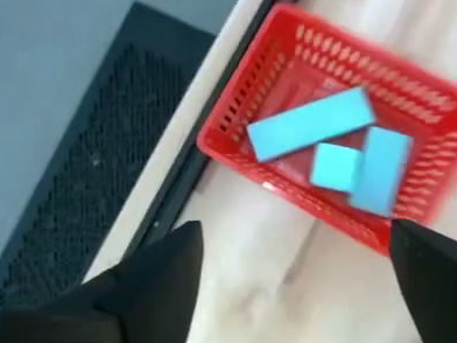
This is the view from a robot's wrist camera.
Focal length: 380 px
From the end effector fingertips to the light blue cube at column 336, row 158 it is 0.16 m.
